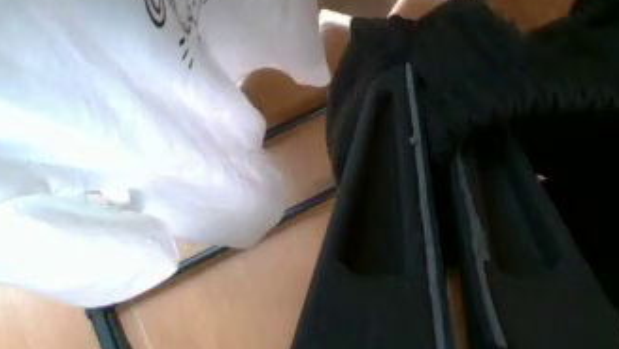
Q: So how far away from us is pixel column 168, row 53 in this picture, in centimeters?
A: The camera is 44.8 cm from pixel column 168, row 53.
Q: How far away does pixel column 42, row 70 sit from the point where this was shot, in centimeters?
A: Approximately 31.9 cm.
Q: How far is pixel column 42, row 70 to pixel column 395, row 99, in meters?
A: About 0.259 m.
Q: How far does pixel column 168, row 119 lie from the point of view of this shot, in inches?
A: 18.5 in or so.
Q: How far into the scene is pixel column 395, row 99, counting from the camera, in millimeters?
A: 110 mm or so.
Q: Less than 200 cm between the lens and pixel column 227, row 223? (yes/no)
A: Yes
